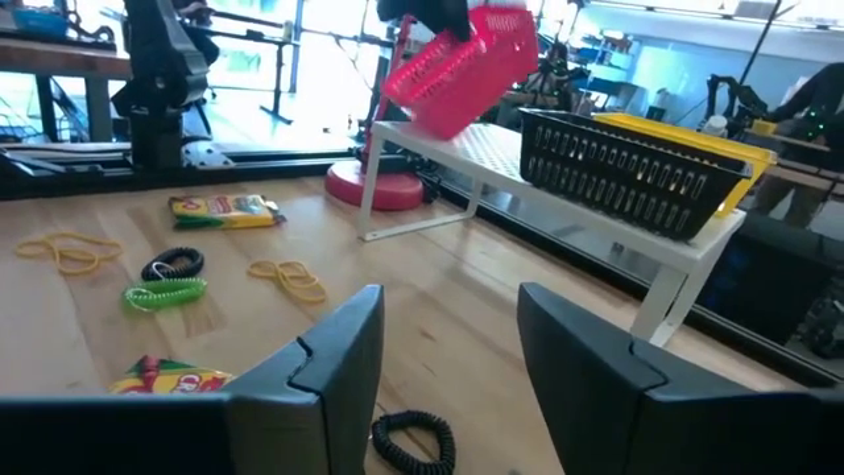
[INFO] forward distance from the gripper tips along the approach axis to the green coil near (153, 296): 196 mm.
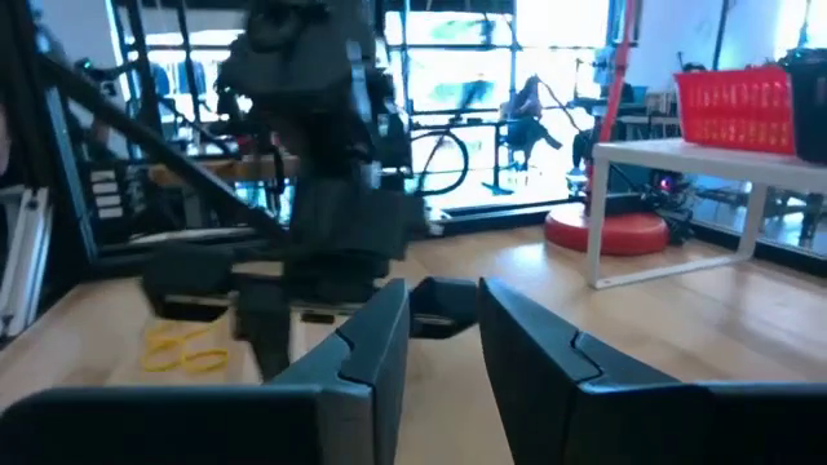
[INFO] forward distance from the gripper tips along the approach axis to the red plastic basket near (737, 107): 218 mm.
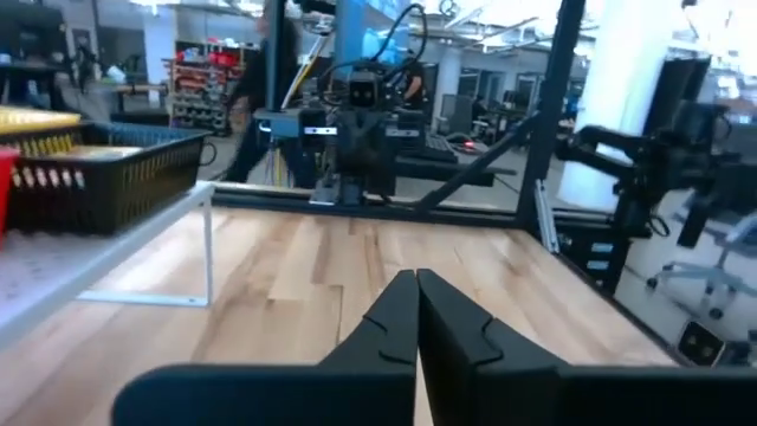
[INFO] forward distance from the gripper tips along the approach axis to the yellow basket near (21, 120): 207 mm.
